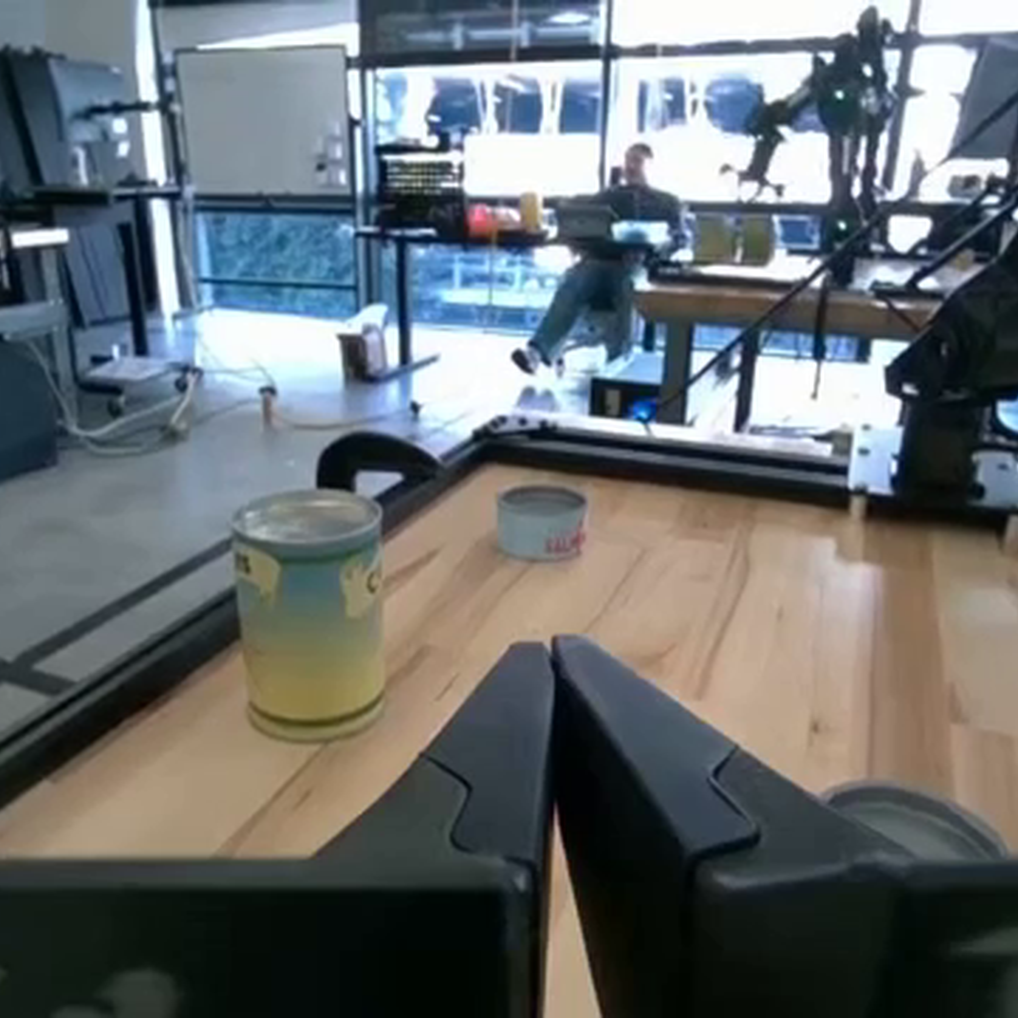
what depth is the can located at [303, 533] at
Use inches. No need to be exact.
16 inches
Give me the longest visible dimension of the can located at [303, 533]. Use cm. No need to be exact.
11 centimetres
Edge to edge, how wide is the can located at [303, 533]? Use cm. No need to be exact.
6 centimetres
